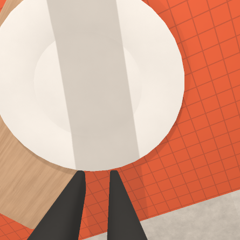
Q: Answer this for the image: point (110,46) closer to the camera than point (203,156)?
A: yep
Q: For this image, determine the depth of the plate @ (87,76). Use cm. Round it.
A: 31
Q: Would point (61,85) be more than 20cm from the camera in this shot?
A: yep
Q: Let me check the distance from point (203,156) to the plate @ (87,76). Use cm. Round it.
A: 21
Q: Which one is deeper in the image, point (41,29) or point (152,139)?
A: point (152,139)
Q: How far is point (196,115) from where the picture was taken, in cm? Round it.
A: 34
